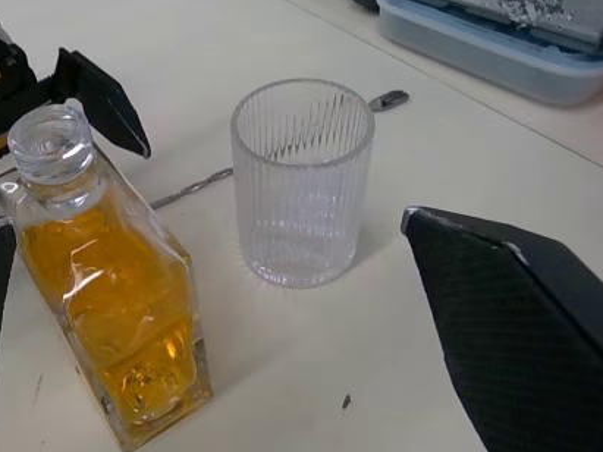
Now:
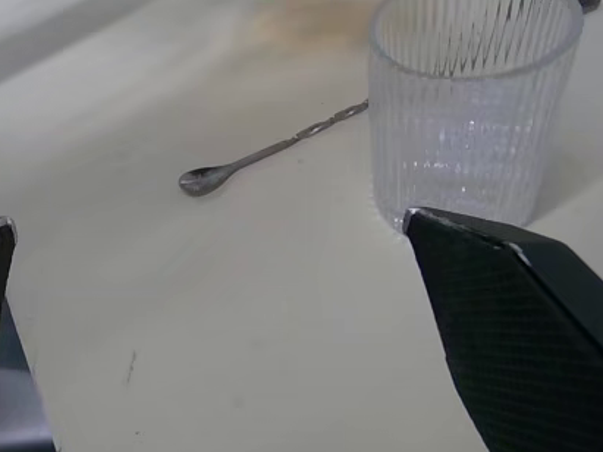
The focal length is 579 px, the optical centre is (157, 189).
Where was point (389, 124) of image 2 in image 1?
[247, 191]
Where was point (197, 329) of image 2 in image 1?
hidden
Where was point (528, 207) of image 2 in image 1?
[347, 258]
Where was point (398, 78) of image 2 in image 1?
[252, 160]
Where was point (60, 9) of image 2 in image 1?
out of view
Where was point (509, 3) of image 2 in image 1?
[333, 106]
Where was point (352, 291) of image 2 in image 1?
[219, 321]
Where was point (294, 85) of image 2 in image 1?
[179, 148]
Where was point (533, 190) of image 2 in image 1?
[350, 243]
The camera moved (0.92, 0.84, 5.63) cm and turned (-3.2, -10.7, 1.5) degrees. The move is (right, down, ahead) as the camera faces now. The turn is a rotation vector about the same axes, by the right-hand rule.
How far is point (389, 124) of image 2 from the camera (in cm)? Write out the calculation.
Match in image 1: (247, 191)
Lens distortion: small
Corrected for the turn = (247, 191) rotated by (3.2, 10.7, -1.5) degrees = (362, 154)
Disparity in y = 154 - 124 = 30 px
Pixels from centre = 154 - 189 = -35 px
Depth = (focal length · move down - pixels from centre · move ahead) / disparity = (579 · 0.84 - (-35) · 5.63) / 30 = (486.36 - (-197.05)) / 30 = 683.41 / 30 = 22.8 cm
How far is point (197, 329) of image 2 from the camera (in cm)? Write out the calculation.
Match in image 1: hidden, so can't triangulate
Depth by eye ≈ 25.1 cm
